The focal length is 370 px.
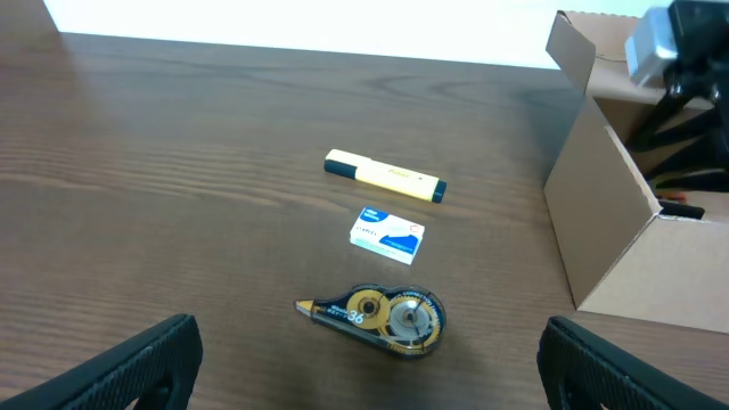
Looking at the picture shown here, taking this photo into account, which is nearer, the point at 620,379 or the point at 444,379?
the point at 620,379

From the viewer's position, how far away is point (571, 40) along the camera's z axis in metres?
0.309

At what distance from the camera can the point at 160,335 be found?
0.079 meters

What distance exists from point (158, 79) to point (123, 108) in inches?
3.13

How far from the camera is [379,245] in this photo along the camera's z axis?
287 millimetres

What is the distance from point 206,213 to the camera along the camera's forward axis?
0.316 meters

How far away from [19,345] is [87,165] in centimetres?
18.8

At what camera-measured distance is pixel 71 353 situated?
0.737 feet

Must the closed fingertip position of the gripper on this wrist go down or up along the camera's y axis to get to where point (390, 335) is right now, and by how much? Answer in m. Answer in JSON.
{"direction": "down", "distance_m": 0.048}

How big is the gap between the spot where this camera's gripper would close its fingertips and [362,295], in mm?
159

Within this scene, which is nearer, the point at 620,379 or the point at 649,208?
the point at 620,379

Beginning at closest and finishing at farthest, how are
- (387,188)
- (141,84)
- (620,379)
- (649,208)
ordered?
(620,379) < (649,208) < (387,188) < (141,84)

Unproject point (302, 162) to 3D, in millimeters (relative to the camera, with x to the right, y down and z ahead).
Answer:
(-66, -44, 373)

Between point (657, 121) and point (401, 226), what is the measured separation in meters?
0.206

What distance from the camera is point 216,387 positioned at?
0.705 ft

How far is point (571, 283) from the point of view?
278mm

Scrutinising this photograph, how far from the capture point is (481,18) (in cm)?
53.6

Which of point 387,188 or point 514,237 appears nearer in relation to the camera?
point 514,237

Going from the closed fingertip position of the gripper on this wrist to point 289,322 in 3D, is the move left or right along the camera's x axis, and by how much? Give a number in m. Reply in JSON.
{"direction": "left", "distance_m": 0.051}

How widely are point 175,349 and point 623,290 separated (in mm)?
261

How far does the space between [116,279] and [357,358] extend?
0.598 ft

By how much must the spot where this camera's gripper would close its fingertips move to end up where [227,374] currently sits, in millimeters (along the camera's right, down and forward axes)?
(-83, 67, 125)

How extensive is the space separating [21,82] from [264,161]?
37.5cm

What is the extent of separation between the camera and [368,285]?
0.851 ft

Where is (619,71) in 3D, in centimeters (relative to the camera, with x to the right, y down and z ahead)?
(23.5, -12.6, 34.2)

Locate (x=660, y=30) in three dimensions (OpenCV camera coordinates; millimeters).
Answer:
(159, -96, 199)

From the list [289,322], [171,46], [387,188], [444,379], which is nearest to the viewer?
[444,379]
